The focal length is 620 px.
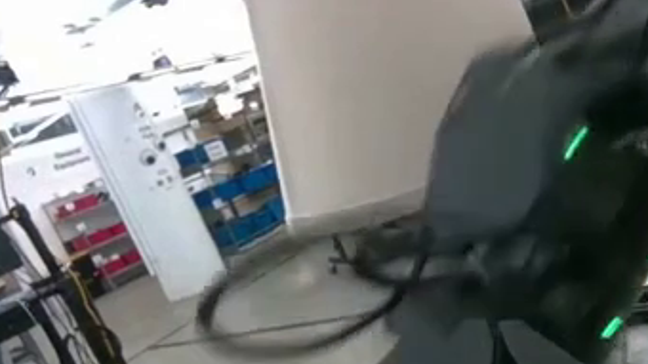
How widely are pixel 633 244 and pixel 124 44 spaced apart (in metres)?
5.67

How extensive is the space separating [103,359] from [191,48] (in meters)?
3.08

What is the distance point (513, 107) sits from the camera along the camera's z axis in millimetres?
234

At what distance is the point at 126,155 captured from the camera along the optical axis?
18.049 feet

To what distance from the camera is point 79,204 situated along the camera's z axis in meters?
5.60

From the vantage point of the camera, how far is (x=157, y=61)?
5.63 metres

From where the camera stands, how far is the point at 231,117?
5.97 meters

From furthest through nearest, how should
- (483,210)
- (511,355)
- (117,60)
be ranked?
(117,60) → (483,210) → (511,355)

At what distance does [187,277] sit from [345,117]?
536.2 cm

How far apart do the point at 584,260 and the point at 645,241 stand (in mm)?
37

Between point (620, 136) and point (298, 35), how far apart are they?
0.892 ft

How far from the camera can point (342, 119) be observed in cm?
45.1

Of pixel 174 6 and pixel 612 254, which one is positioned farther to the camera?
pixel 174 6

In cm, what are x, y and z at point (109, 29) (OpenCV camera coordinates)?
(-167.9, -120.9, 548.9)

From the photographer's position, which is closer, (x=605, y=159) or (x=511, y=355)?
(x=511, y=355)

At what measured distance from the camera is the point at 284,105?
480 millimetres

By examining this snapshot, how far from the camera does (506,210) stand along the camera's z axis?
0.730 feet

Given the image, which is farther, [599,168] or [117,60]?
[117,60]

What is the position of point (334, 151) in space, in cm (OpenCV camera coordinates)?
(1.0, -2.1, 45.4)

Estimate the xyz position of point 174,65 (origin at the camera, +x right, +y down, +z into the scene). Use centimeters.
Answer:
(-123.3, -97.5, 570.1)

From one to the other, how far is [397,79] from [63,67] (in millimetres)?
5361

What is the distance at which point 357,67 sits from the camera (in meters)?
0.45

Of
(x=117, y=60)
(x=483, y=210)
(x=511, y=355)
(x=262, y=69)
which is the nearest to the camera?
(x=511, y=355)
